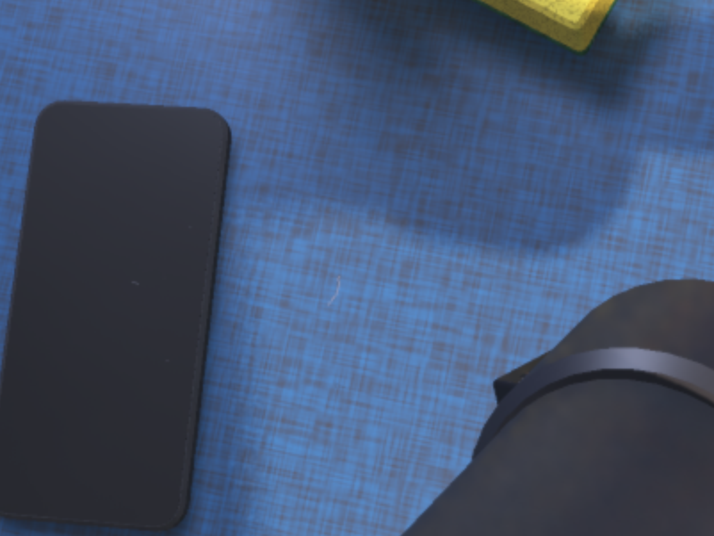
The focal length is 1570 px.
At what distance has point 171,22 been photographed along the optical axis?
62.3 cm

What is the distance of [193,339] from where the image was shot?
0.592 meters

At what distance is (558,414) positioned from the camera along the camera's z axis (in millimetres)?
293

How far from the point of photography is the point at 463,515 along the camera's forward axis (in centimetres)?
25.6

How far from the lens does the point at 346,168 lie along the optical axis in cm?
60.0

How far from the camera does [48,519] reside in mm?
593
